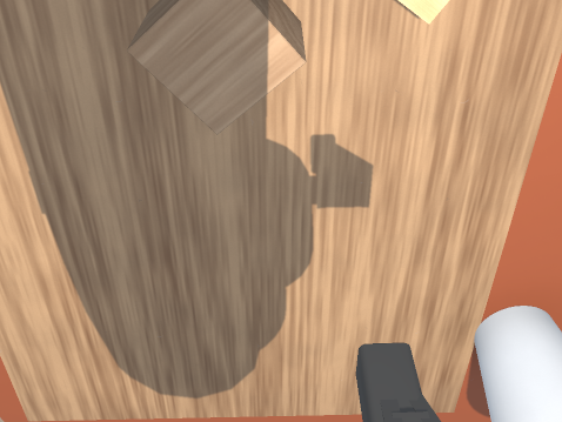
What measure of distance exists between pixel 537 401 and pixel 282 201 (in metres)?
0.19

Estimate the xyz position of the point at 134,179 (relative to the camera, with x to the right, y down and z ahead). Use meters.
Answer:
(-0.084, -0.018, 0.330)

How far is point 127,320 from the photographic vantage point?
40.1 cm

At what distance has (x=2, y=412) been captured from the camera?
0.46 m

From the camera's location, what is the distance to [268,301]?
39.2cm

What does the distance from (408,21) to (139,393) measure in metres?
0.34

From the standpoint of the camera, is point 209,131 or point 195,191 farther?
point 195,191

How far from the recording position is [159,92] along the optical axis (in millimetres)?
298

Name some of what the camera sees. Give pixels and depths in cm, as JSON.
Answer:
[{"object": "cube", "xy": [220, 38], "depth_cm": 22.8}, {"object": "cup", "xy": [549, 401], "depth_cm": 33.0}]

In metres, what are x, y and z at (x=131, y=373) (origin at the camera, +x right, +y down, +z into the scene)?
(-0.112, 0.121, 0.435)

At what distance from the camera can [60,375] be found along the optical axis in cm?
43.5

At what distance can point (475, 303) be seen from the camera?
0.40 meters

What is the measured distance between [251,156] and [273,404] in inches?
9.15

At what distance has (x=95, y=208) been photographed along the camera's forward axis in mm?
343

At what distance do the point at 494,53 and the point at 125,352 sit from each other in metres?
0.32

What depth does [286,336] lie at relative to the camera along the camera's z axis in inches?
16.29
